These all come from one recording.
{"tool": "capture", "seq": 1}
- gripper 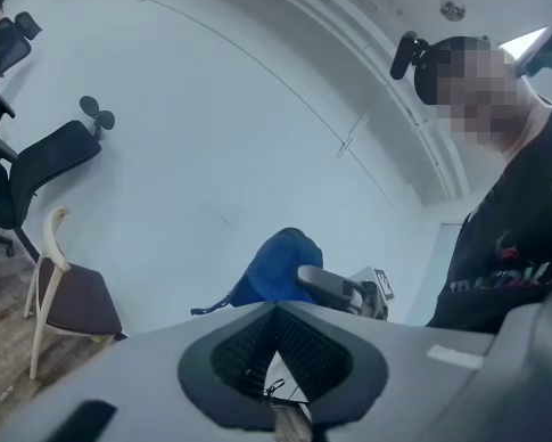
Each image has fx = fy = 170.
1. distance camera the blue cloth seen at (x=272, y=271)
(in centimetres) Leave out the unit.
16.7
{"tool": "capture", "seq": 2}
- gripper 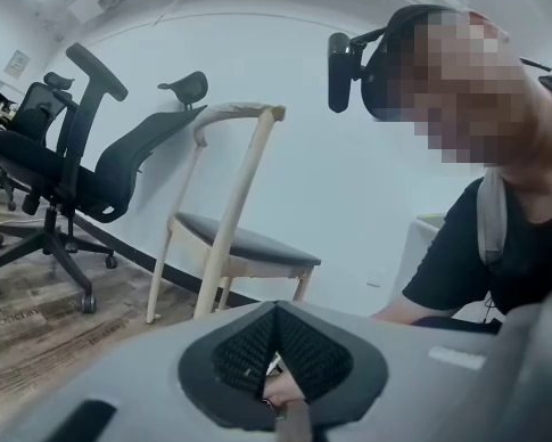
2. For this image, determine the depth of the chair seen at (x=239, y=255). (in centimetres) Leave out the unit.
29.2
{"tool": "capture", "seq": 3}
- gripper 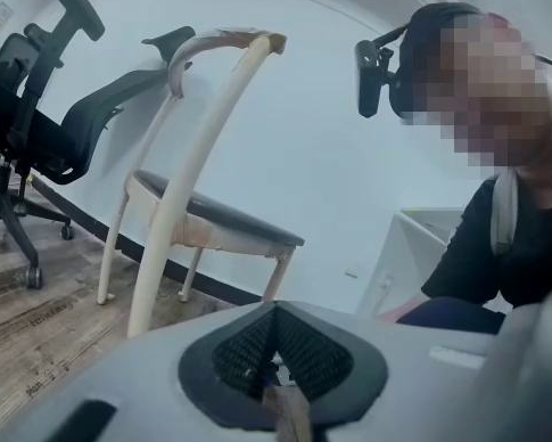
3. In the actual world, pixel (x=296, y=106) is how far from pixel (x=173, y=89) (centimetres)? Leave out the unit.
61.1
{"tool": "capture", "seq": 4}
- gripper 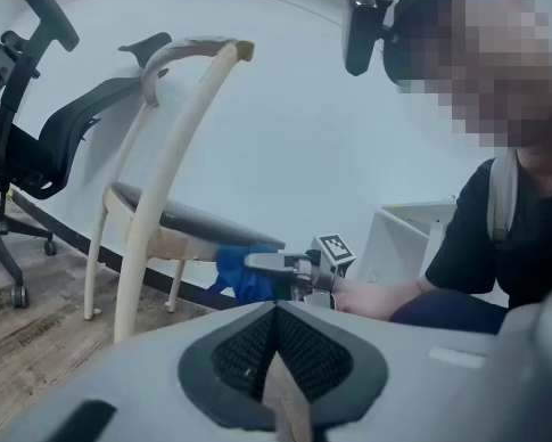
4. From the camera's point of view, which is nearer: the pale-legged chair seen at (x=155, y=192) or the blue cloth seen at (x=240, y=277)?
pale-legged chair
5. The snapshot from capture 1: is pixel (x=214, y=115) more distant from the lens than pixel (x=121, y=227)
Yep
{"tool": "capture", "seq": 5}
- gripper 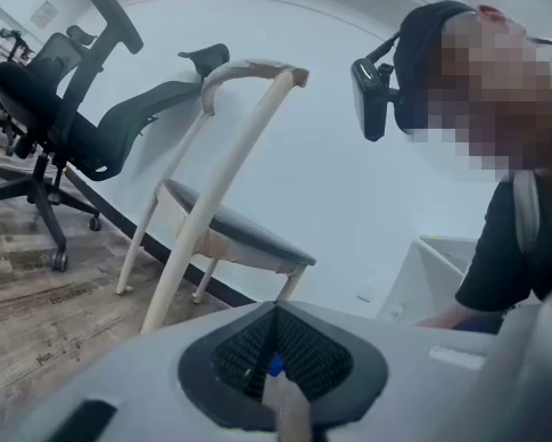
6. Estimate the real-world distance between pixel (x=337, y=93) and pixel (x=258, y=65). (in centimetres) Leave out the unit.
85.8
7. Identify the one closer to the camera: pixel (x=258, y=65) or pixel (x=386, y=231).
pixel (x=258, y=65)
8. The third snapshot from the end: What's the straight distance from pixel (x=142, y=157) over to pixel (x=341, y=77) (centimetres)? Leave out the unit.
105.9
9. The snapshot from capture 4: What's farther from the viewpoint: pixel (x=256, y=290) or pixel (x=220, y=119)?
pixel (x=220, y=119)
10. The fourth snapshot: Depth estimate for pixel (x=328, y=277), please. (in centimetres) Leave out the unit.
26.6
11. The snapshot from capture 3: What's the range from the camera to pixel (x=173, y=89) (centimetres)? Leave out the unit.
34.1
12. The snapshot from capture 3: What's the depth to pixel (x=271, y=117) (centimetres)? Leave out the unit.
75.8
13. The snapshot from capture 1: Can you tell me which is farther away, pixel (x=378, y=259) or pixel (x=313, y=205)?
pixel (x=378, y=259)
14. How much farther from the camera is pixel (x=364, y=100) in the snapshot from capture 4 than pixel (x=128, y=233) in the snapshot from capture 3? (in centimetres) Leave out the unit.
21.0
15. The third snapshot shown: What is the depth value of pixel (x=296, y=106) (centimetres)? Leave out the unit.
76.9
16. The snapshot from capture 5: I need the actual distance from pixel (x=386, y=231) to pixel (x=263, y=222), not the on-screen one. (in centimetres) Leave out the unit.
62.9
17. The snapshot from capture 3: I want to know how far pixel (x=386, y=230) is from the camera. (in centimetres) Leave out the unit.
86.5
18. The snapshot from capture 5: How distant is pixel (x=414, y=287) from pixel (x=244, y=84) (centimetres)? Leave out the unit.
151.3
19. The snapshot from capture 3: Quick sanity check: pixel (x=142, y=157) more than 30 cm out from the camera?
Yep
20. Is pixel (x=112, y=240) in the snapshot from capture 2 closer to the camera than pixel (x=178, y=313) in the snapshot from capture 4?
Nope
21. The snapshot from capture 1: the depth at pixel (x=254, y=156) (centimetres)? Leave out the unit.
97.8
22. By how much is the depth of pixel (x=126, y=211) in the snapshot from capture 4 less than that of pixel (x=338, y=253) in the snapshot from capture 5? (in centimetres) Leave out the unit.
61.5
